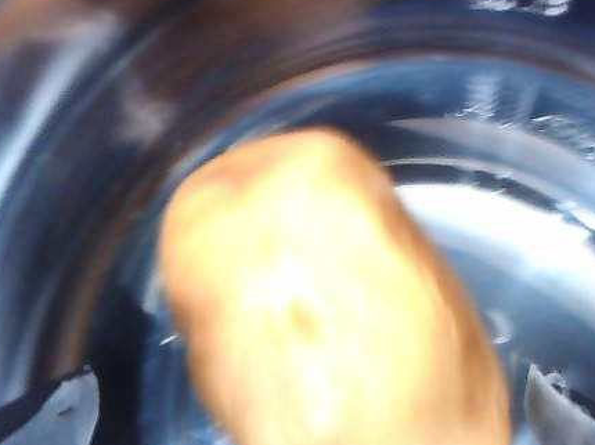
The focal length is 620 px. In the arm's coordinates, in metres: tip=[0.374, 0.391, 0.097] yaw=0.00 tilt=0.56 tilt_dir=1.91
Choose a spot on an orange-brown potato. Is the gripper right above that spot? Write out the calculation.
Orange-brown potato: pixel (328, 351)
Where the gripper would land: (324, 384)
Offset right in the picture ≈ 0.010 m
Offset up in the picture ≈ 0.006 m
Picture right, in the arm's axes = (cos(yaw), sin(yaw)) = (cos(0.00), sin(0.00)) = (1.000, 0.000)
Picture up, in the arm's axes = (-sin(yaw), cos(yaw)) = (0.000, 1.000)
Move = offset right × picture right + offset up × picture up = 0.010 × (1.000, 0.000) + 0.006 × (0.000, 1.000) = (0.010, 0.006) m
Target = tip + move = (0.374, 0.391) + (0.010, 0.006) = (0.384, 0.397) m
Distance to move = √(0.010² + 0.006²) = 0.012 m
Lined up (within 0.02 m)? 0.012 < 0.02, so yes
